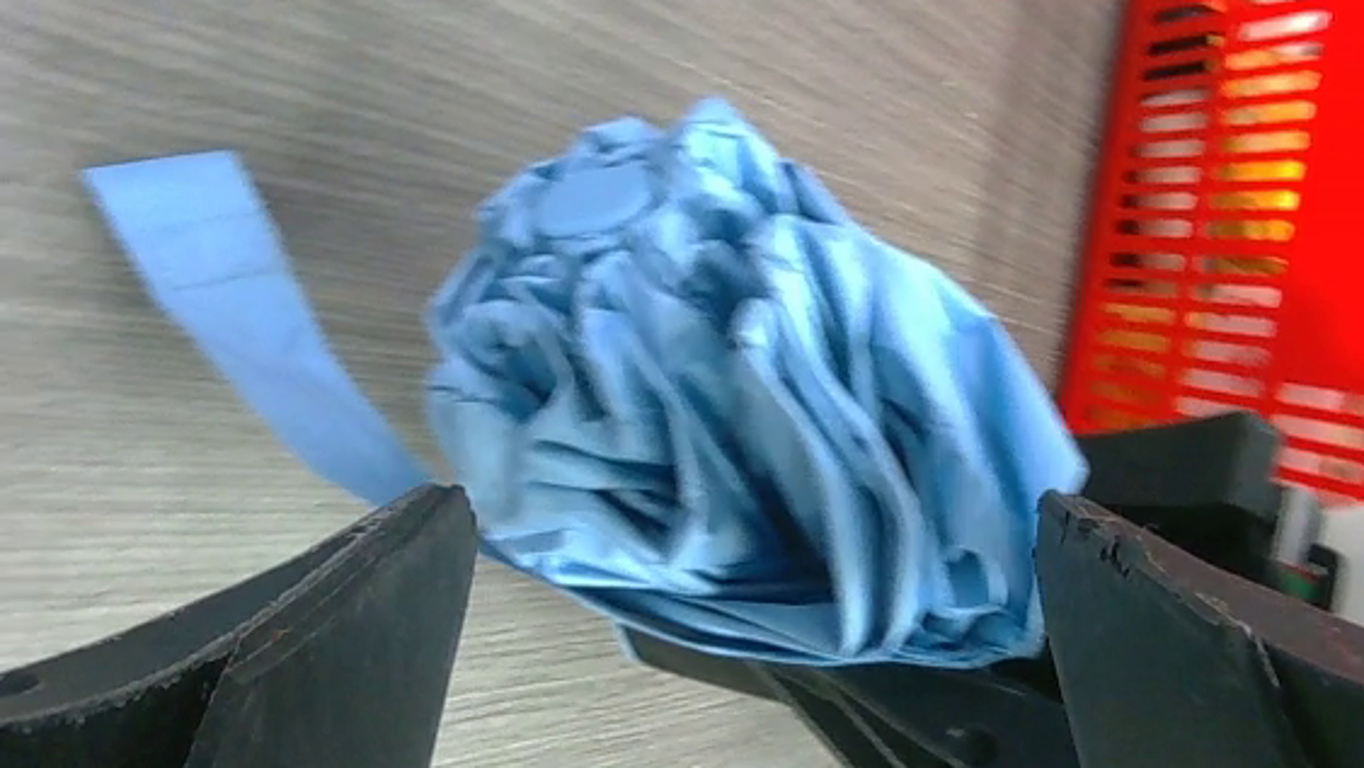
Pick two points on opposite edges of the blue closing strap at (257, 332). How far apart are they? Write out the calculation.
True size ≈ 8.7 cm
Edges: (154, 161), (355, 495)
Apparent size = √((355 − 154)² + (495 − 161)²) = 390 px
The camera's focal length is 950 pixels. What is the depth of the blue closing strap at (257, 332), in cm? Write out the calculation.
Distance from the camera = focal length × true size / apparent size = 950 × 8.7 / 390 = 21.2 cm
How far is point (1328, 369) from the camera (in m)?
0.429
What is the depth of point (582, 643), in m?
0.306
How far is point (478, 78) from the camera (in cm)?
25.6
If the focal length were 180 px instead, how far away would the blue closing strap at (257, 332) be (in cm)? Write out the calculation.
Distance from the camera = focal length × true size / apparent size = 180 × 8.7 / 390 = 4.0 cm
